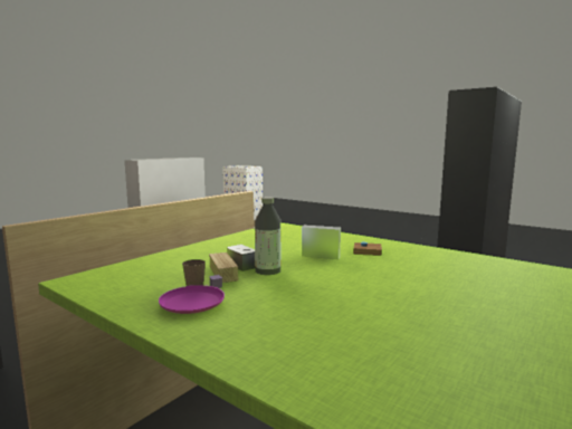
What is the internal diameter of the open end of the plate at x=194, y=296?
Approx. 5 inches.
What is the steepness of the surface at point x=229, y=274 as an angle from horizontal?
Approx. 89°.
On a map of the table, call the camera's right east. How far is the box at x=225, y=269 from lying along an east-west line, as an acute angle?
Approx. 70°.
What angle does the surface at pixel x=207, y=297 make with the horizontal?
Approx. 2°.
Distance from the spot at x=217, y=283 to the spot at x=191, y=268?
Approx. 3 inches.
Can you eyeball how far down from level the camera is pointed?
Approx. 10°.
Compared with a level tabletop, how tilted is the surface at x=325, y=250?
Approx. 90°.
